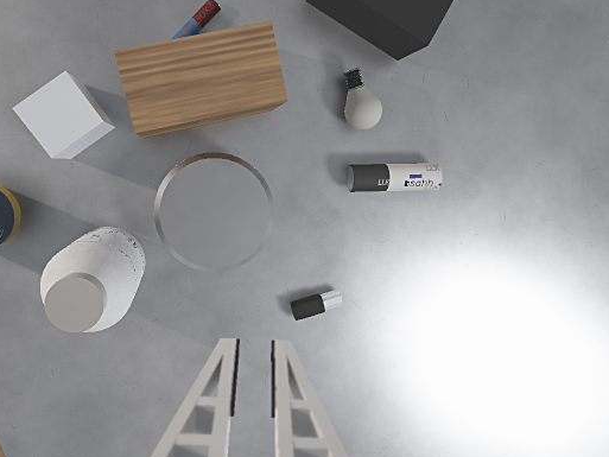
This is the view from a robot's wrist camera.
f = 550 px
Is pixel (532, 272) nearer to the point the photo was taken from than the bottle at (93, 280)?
no

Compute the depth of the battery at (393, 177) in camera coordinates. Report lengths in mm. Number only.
420

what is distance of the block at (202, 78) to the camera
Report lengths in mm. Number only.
339

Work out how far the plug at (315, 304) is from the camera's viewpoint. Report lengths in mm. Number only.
429

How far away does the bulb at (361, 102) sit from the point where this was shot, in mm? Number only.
404

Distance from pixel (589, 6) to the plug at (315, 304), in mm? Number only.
323

